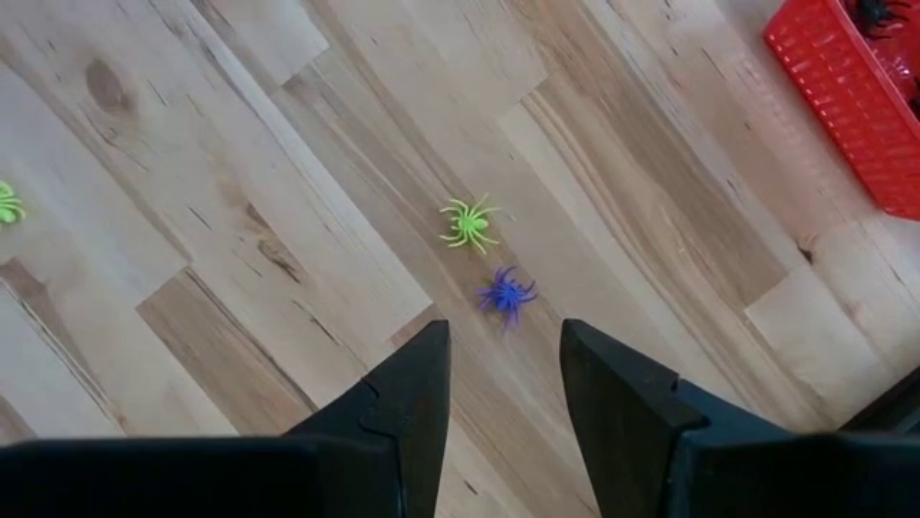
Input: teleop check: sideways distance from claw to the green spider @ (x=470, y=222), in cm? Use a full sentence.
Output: Lining my fingers up with the green spider @ (x=470, y=222) takes a sideways move of 0.9 cm to the left.
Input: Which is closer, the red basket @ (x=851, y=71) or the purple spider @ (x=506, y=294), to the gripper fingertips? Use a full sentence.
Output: From the fingertips, the nearer of the red basket and the purple spider @ (x=506, y=294) is the purple spider.
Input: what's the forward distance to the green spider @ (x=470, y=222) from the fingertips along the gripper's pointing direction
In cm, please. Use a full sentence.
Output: In the pointing direction, the distance still to close between the jaws and the green spider @ (x=470, y=222) is 15.2 cm.
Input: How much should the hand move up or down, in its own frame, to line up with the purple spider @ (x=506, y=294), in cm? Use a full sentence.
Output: The up/down move of the end effector in its own frame that lines it up with the purple spider @ (x=506, y=294) is 5.3 cm down.
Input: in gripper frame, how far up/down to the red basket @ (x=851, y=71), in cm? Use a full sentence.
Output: The up/down move of the end effector in its own frame that lines it up with the red basket @ (x=851, y=71) is 6.2 cm up.
